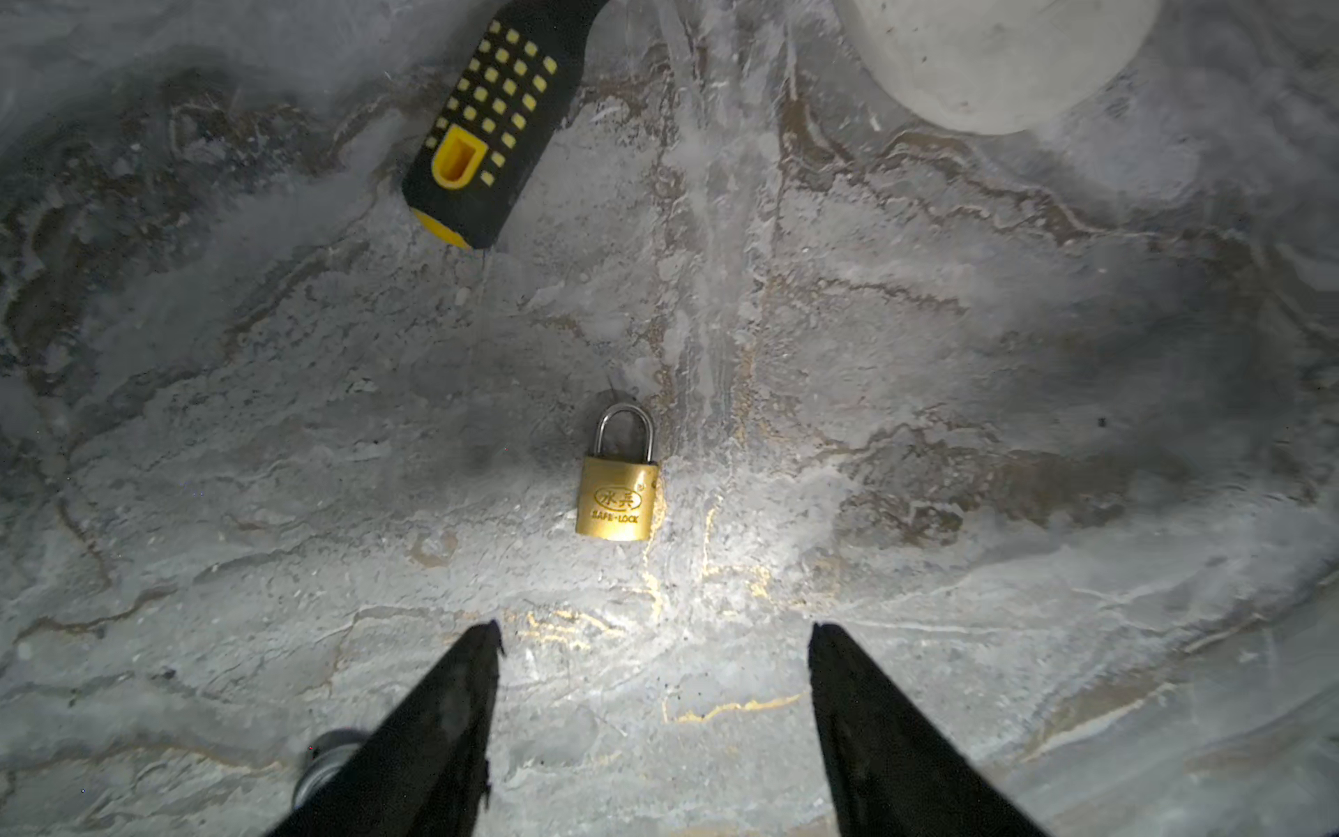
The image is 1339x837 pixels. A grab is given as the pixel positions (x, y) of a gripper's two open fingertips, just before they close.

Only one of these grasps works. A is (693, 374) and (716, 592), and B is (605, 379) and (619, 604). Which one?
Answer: B

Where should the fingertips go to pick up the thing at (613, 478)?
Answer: [[547, 482], [684, 502]]

